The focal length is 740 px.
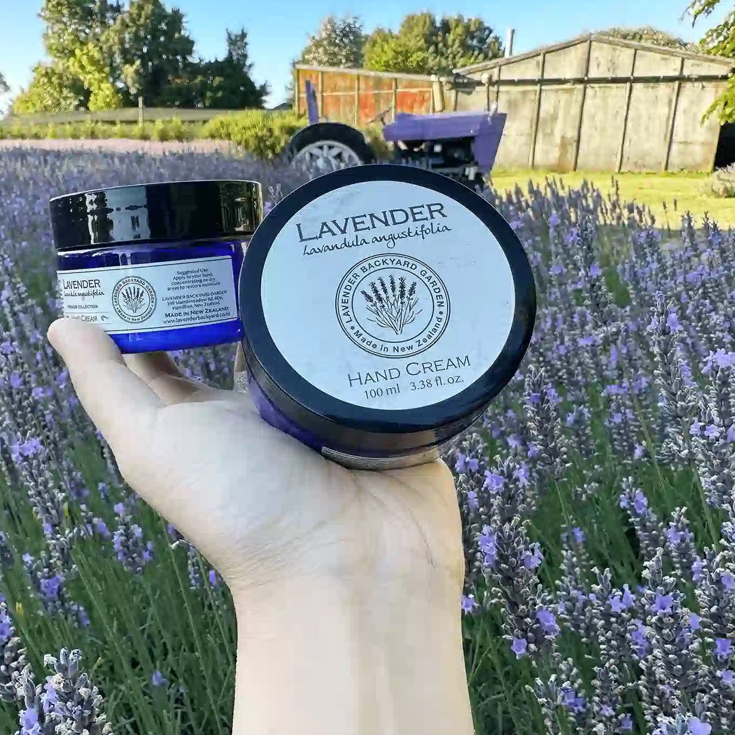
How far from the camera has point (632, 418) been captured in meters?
1.92

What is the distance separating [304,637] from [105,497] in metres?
1.30

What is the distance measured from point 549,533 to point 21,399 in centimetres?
132

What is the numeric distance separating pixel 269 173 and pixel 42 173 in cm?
183

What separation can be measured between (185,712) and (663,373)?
1.25 metres

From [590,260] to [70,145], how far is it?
10530mm

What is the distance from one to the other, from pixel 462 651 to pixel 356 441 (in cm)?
29

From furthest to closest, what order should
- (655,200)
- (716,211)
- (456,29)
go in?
(456,29) → (655,200) → (716,211)

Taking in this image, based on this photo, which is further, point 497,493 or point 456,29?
point 456,29

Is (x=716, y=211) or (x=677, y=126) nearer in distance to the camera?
(x=716, y=211)

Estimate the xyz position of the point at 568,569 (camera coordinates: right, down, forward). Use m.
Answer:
(0.34, 0.34, 1.25)

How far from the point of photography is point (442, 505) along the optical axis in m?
1.04

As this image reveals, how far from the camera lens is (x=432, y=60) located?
41832 mm

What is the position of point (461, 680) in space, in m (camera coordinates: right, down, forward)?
(0.11, 0.37, 0.89)

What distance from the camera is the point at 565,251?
9.62 feet

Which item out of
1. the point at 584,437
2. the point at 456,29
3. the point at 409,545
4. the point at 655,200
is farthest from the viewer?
the point at 456,29

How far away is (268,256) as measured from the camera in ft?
3.25

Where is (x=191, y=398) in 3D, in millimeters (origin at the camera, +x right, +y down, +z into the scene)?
(-276, 49, 1170)

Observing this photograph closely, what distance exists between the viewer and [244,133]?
35.3 ft

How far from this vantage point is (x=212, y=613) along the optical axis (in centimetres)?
165

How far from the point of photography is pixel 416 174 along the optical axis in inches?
40.7

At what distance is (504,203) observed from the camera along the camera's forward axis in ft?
15.3

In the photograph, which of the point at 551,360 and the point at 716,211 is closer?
the point at 551,360
